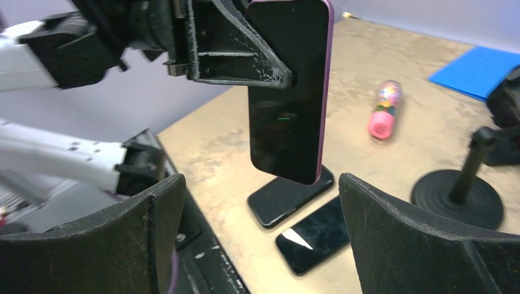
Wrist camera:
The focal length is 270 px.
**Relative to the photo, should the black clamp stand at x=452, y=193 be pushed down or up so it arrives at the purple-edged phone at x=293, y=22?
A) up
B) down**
A

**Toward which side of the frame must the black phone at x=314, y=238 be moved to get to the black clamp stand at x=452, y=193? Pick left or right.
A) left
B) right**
B

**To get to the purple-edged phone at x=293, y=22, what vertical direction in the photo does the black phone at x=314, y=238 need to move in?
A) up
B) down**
A

